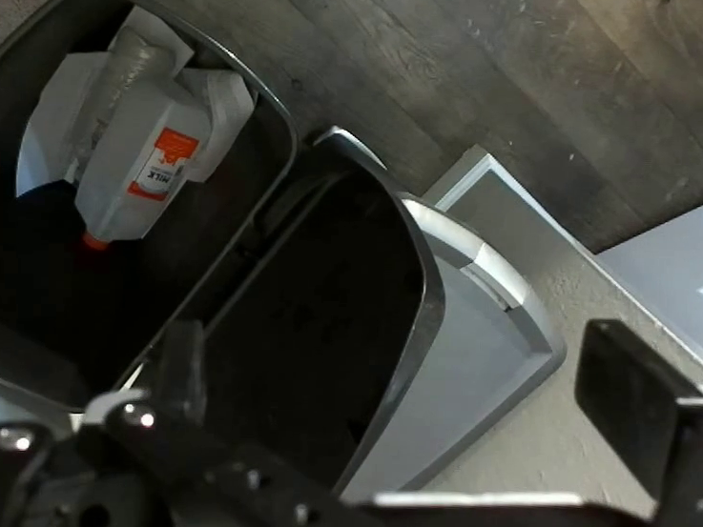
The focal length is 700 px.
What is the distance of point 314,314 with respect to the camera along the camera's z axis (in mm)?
576

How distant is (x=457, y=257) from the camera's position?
0.659 meters

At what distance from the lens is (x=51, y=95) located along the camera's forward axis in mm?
894

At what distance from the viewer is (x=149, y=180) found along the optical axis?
0.920 m

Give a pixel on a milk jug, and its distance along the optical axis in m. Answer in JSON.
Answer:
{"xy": [143, 167], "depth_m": 0.900}

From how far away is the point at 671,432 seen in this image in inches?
5.29

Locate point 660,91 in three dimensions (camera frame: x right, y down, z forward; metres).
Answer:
(0.532, -0.299, 1.306)

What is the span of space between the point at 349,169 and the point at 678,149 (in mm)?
965

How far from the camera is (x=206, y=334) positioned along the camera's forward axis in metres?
0.678

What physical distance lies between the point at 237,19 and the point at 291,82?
13.4cm

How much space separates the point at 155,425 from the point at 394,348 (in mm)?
327

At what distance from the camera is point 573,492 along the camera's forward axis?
2.326ft

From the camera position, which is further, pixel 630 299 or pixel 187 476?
pixel 630 299

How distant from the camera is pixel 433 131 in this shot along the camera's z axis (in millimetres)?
1262

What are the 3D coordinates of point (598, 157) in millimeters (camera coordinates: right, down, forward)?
(443, -192, 1343)

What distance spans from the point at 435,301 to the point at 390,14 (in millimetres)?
851

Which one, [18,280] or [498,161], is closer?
[18,280]

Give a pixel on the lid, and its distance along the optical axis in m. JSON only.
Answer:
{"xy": [320, 310], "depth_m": 0.571}
